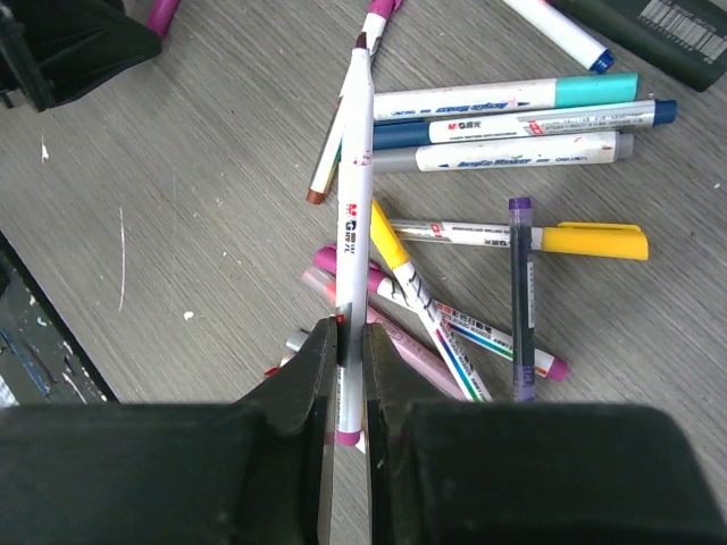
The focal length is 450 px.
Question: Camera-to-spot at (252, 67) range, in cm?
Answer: 26.3

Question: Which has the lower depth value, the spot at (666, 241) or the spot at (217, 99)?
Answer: spot at (666, 241)

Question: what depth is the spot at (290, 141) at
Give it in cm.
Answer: 25.9

